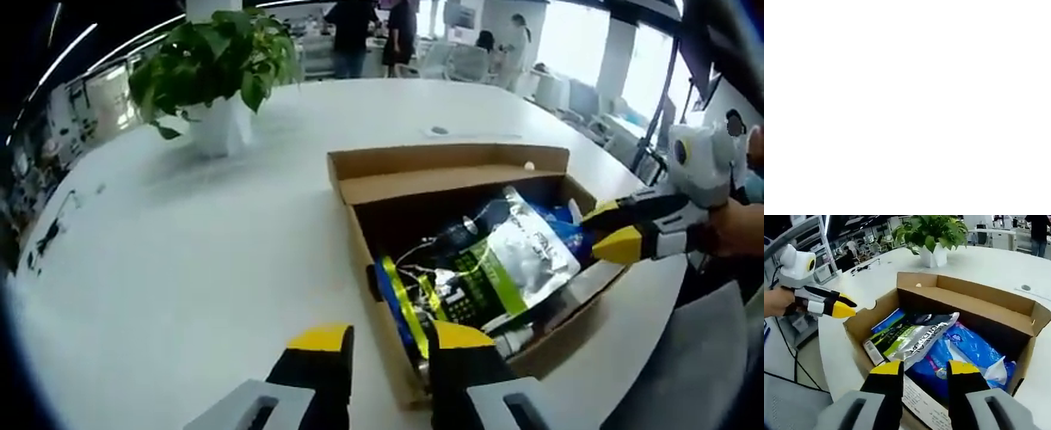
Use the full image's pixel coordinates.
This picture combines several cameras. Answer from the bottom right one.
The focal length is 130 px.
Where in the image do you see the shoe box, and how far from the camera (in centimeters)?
(972, 314), 16.5 centimeters

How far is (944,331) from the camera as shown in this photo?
0.17m

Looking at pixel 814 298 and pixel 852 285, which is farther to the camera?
pixel 852 285

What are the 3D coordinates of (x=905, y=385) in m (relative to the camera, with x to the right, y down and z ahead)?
(-0.005, 0.077, 0.144)

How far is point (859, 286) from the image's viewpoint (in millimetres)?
689

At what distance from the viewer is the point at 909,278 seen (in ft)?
1.05

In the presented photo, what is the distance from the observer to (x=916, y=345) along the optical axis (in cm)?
17.8

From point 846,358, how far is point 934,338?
0.798ft

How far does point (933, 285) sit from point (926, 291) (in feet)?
0.35

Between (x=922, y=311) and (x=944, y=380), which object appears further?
(x=922, y=311)

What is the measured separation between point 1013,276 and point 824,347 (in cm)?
73.3

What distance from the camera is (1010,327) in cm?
12.4

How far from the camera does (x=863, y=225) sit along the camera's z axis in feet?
15.90

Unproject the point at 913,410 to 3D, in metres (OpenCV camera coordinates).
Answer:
(0.003, 0.096, 0.116)

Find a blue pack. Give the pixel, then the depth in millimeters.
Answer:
(966, 353), 148 millimeters

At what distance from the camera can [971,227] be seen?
348.3cm

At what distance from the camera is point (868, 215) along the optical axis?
4.35 metres

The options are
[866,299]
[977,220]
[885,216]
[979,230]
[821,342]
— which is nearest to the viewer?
[821,342]

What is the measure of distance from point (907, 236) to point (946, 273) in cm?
25.3
